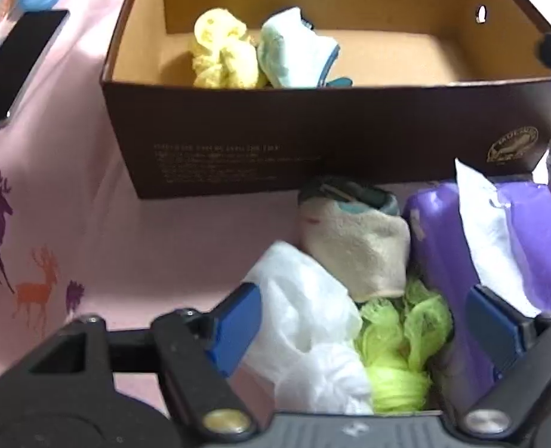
Operator: How far does the camera sit from the surface at (422,312)? Report lengths in centimeters.
Robot: About 21.3 cm
Operator: For my depth test, please say which of the teal zip pouch at (294,55) and the green lacy cloth at (405,336) is the farther object.
Robot: The teal zip pouch
Operator: Calculate the distance from the brown cardboard box at (322,138) to the purple tissue pack at (501,252). Report lengths in centimeters.
Robot: About 12.3 cm
Operator: So how far away from us is the brown cardboard box at (322,138) in this picture? Report lengths in centimeters.
Robot: About 26.0 cm
Operator: How much distance separates the camera from the purple tissue pack at (501,252)? Report lengths in centimeters.
Robot: About 21.8 cm
